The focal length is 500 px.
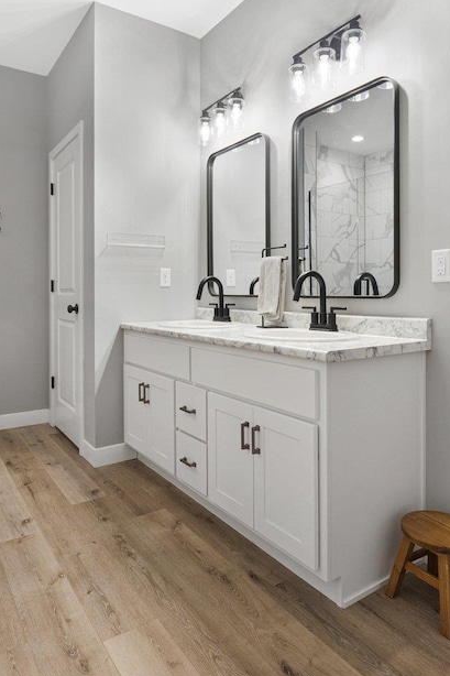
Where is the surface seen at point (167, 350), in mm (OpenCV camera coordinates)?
(-283, 58, 2485)

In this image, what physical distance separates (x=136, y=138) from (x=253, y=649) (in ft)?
8.65

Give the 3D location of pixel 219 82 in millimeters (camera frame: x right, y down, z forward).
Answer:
(-33, -1571, 2984)

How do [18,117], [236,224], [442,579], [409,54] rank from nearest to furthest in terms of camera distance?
[442,579] < [409,54] < [236,224] < [18,117]

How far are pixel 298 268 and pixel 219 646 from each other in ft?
5.30

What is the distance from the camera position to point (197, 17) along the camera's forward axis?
9.59 ft

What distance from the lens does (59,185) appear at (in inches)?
140

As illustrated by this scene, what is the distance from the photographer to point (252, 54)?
2686 mm

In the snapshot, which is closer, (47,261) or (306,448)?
(306,448)

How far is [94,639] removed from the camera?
5.05 ft

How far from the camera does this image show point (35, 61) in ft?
11.7

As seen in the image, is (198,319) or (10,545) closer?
(10,545)

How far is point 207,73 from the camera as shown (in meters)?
3.10

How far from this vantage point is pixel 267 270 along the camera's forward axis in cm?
253

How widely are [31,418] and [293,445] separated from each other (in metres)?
2.77

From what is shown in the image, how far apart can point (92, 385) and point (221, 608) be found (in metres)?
1.62

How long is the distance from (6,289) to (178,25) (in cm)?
220

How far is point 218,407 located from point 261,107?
65.0 inches

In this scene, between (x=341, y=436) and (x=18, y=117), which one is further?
(x=18, y=117)

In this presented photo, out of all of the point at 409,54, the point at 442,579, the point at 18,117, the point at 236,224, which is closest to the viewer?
the point at 442,579

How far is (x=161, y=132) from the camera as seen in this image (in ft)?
10.0

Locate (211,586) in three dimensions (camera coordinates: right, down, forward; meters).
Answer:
(-0.05, 0.86, 1.79)

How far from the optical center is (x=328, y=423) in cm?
157
